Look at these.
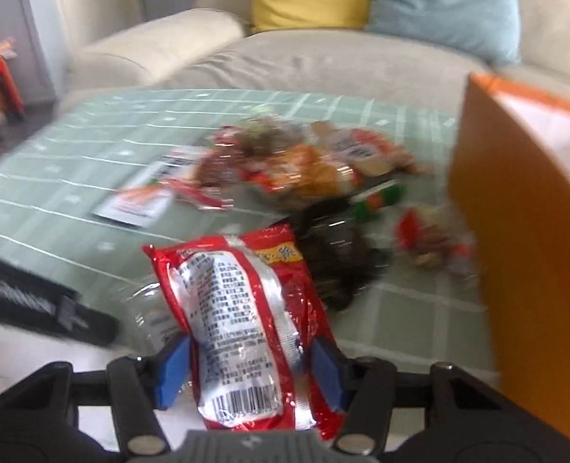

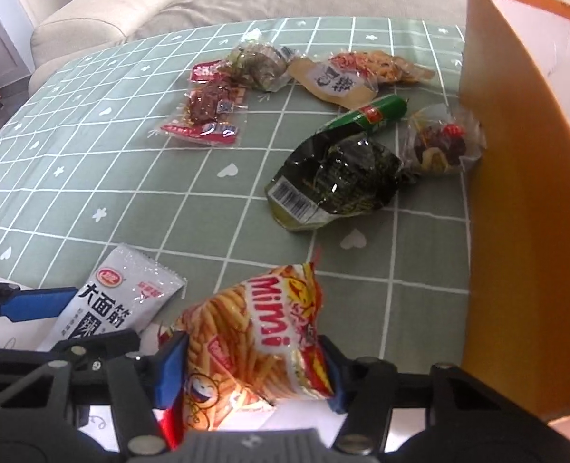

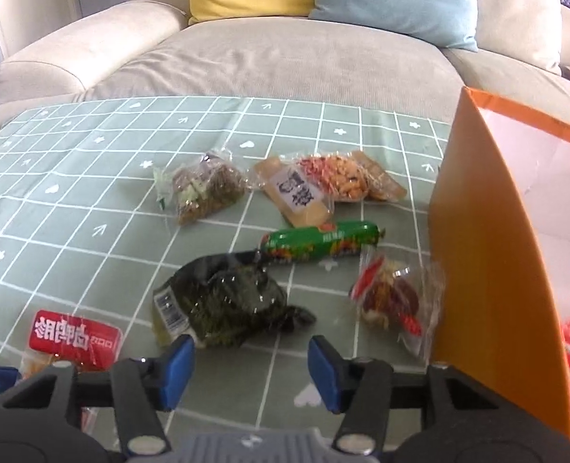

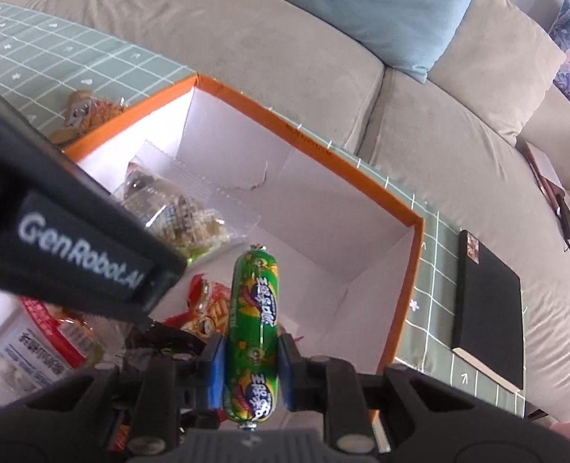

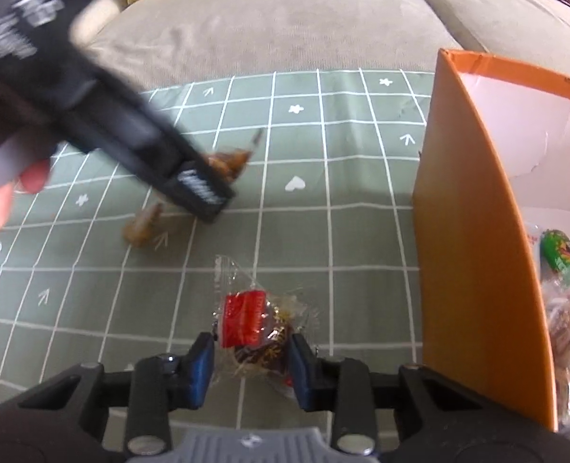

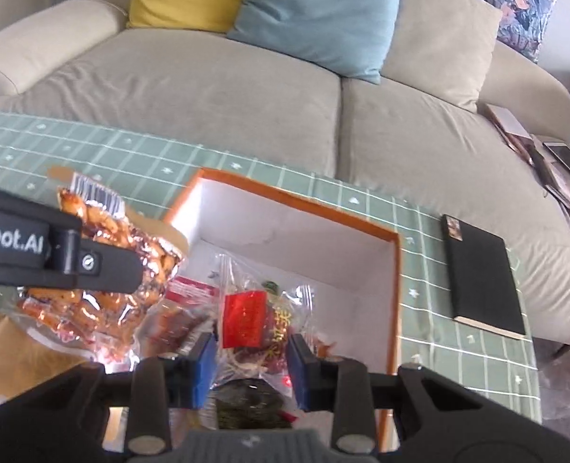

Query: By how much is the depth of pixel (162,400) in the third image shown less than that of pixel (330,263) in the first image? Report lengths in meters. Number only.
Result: 0.150
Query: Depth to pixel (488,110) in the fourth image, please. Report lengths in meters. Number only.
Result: 0.857
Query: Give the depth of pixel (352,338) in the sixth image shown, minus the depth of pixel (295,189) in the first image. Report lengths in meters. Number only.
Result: 0.114
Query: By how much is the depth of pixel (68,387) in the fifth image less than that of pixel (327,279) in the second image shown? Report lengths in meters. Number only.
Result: 0.125
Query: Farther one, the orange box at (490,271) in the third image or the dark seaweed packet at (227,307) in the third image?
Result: dark seaweed packet
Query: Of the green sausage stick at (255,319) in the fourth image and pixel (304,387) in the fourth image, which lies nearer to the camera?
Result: pixel (304,387) in the fourth image
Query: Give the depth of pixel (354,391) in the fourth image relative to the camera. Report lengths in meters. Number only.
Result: 0.075
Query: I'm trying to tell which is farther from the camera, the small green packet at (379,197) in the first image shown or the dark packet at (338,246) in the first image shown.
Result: small green packet
